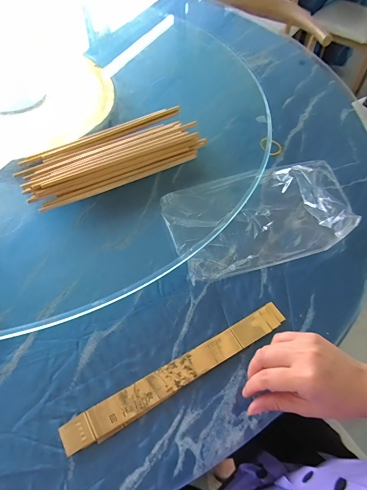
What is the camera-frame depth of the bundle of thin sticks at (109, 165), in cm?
50.3
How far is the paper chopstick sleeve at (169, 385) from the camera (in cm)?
37.5
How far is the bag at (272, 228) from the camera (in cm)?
49.5
